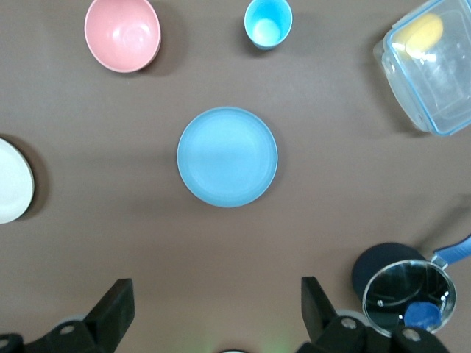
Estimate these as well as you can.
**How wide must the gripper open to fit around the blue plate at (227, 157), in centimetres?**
20.2 centimetres, roughly.

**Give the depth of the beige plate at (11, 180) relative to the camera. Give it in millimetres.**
About 604 millimetres from the camera.

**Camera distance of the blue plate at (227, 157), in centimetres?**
58.2 centimetres, roughly.

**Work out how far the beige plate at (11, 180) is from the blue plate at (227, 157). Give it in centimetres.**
Approximately 46.8 centimetres.

